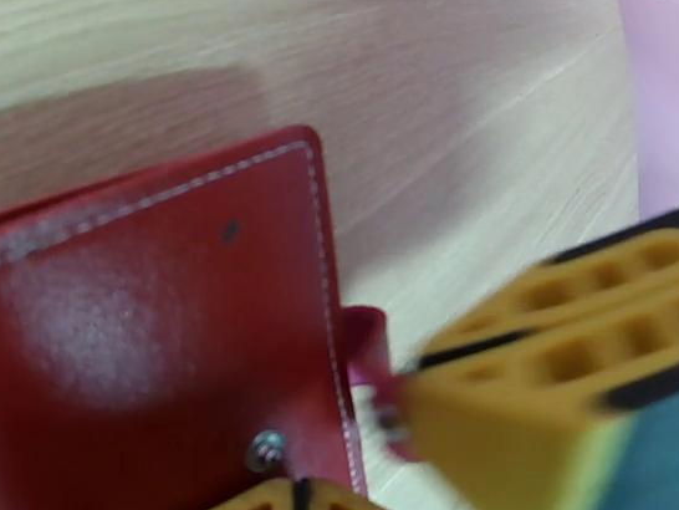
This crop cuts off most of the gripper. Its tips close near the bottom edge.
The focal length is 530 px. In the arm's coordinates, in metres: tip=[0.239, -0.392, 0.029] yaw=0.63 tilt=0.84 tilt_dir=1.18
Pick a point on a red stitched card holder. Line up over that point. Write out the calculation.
Red stitched card holder: at (102, 338)
Going straight down, the gripper lands at: (237, 463)
Gap right in the image ≈ -0.035 m
Gap up in the image ≈ 0.038 m
Image right, in the arm's axes = (cos(yaw), sin(yaw)) = (cos(0.63), sin(0.63)) = (0.808, 0.589)
Image up, in the arm's axes = (-sin(yaw), cos(yaw)) = (-0.589, 0.808)
Move = gap right · image right + gap up · image up = -0.035 · (0.808, 0.589) + 0.038 · (-0.589, 0.808) = (-0.051, 0.010) m
New position = tip + move = (0.239, -0.392) + (-0.051, 0.010) = (0.188, -0.382) m
Distance to move = √((-0.051)² + 0.010²) = 0.052 m
Already lined up (within 0.02 m)? 0.052 ≥ 0.02, so no
